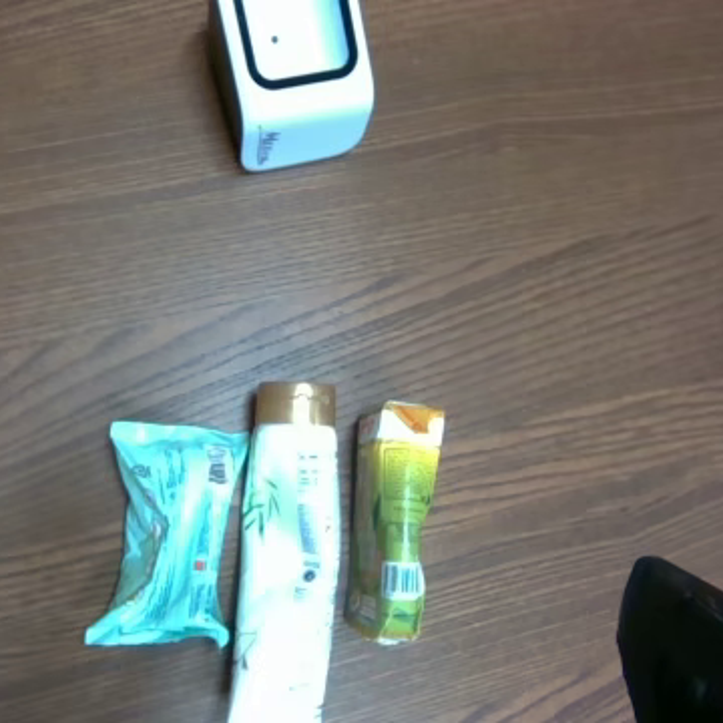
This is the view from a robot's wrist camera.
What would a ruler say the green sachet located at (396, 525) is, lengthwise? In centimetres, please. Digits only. 13.5
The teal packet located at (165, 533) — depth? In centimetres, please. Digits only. 37.4
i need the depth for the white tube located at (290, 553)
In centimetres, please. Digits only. 36.8
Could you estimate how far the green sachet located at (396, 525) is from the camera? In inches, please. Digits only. 14.3
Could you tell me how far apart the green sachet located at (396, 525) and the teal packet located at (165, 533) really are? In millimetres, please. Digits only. 131
